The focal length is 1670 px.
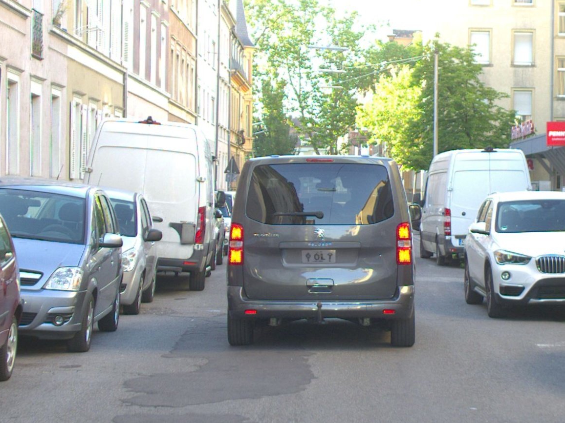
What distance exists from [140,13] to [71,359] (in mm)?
33821

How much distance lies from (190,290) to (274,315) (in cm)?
1156

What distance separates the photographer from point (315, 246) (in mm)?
15587

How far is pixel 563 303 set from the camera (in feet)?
67.5

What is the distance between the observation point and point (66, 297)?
51.1 feet

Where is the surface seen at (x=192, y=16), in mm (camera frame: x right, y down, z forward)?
(-3465, -7490, 64888)

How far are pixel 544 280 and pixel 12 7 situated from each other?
46.2 feet

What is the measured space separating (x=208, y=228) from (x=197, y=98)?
43.3 m

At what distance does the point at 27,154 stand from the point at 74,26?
5.72 meters

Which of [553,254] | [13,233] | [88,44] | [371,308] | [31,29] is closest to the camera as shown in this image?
[13,233]

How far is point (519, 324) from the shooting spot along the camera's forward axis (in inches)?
791

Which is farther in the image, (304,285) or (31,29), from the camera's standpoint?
(31,29)

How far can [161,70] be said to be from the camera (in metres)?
55.1

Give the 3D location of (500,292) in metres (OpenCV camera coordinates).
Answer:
(2.83, 1.04, 21.68)

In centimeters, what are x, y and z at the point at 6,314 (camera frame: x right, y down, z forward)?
(-199, 74, 1212)

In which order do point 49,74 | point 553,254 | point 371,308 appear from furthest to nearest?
point 49,74, point 553,254, point 371,308

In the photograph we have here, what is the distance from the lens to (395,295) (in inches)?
613

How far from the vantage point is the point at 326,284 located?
1560cm

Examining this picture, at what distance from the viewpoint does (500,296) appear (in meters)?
21.5

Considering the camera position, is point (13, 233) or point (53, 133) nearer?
point (13, 233)

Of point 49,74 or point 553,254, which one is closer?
point 553,254

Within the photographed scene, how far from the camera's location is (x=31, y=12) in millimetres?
32612

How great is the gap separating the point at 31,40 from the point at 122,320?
50.7 ft
